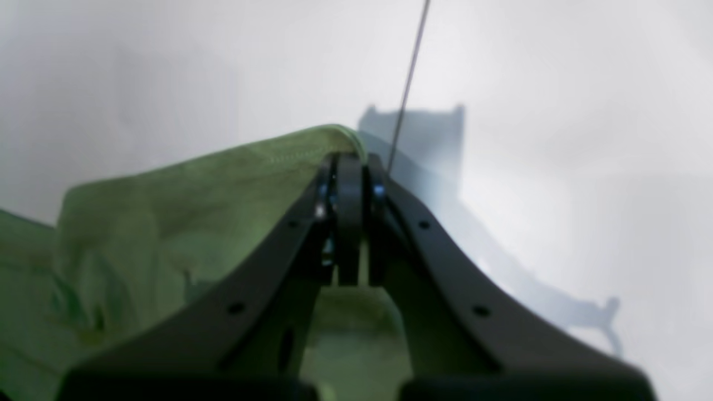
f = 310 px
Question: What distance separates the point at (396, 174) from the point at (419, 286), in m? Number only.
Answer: 0.098

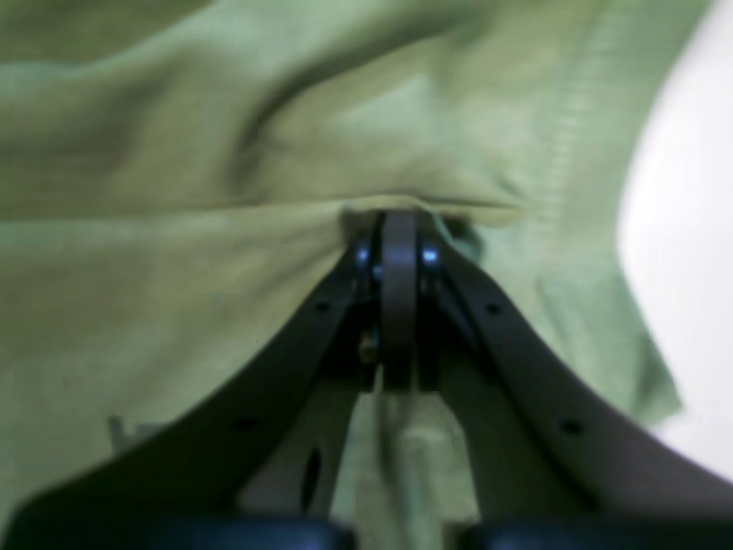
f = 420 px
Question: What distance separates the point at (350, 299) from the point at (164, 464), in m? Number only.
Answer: 0.043

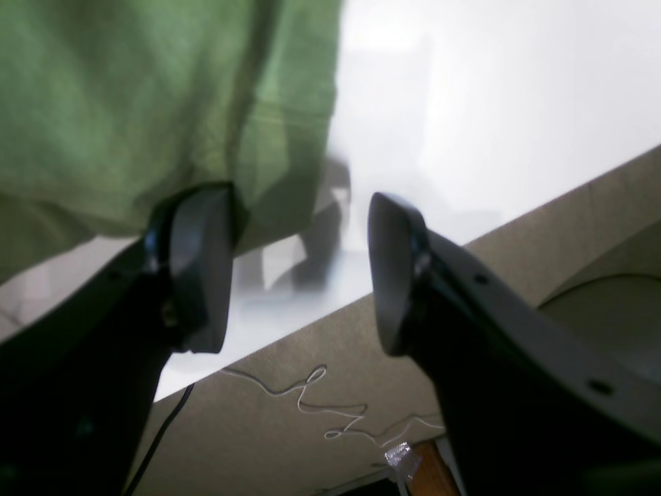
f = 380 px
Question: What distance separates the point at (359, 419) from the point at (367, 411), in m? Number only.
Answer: 0.051

